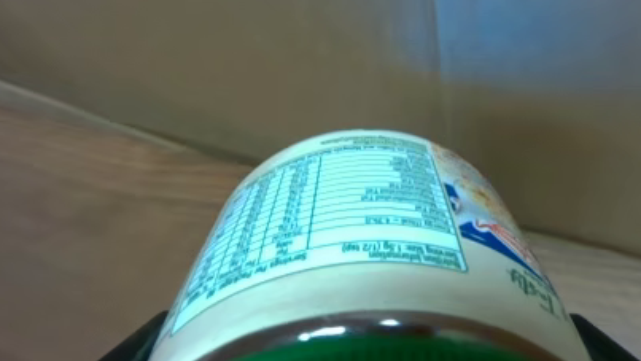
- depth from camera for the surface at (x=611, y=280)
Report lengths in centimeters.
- 26.0 centimeters
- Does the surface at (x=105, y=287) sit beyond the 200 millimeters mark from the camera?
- Yes
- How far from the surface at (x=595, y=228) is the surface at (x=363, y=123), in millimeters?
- 142 millimeters
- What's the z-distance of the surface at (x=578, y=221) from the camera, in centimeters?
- 27.3 centimeters
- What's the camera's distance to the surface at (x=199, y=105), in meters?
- 0.377 meters
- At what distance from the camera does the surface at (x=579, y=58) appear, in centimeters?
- 18.9 centimeters
